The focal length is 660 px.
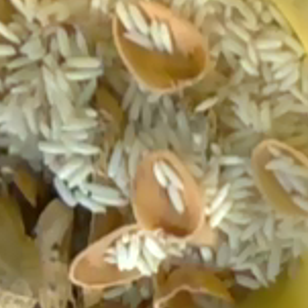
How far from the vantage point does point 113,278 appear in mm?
138

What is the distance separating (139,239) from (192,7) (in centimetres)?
4.7

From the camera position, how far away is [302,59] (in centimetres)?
12.3

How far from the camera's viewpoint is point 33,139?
0.138 metres

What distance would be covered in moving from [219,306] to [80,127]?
4.8 centimetres

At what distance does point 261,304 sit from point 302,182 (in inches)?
1.15

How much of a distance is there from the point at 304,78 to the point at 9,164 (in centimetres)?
6.1

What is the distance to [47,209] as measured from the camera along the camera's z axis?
137mm

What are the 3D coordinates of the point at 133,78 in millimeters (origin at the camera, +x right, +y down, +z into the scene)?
(-3, -14, 129)

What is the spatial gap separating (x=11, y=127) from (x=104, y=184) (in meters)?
0.022

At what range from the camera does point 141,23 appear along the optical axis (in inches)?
5.04

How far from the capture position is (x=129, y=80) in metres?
0.132

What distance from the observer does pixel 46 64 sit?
0.442ft

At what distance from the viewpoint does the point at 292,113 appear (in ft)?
0.411

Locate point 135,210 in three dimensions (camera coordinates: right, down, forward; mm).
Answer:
(-3, 11, 134)

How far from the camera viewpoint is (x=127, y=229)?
135 mm

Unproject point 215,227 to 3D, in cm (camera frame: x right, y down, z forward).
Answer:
(1.3, 1.5, 13.5)
